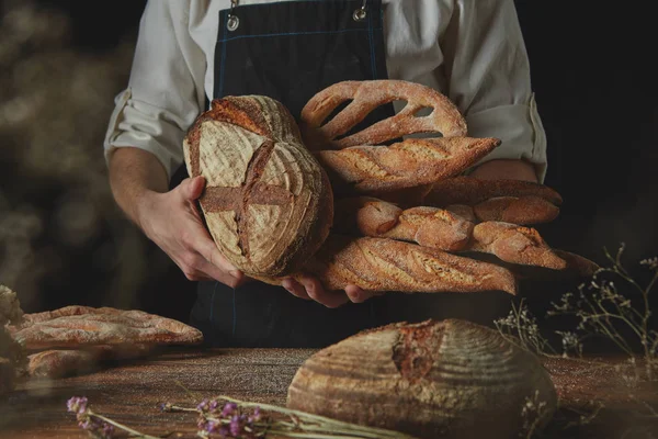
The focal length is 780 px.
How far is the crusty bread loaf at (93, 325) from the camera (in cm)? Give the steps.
Opposite edges: (8, 332), (190, 325)
Real size: about 34.0 cm
Apparent size = sqrt((190 - 8)^2 + (332 - 325)^2) = 182 px
Depth = focal length * real size / apparent size = 780 * 34.0 / 182 = 145.7 cm
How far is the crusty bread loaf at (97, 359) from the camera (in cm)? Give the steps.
Opposite edges: (27, 362), (151, 351)
Real size: about 21.1 cm
Apparent size = sqrt((151 - 27)^2 + (362 - 351)^2) = 124 px
Depth = focal length * real size / apparent size = 780 * 21.1 / 124 = 132.7 cm
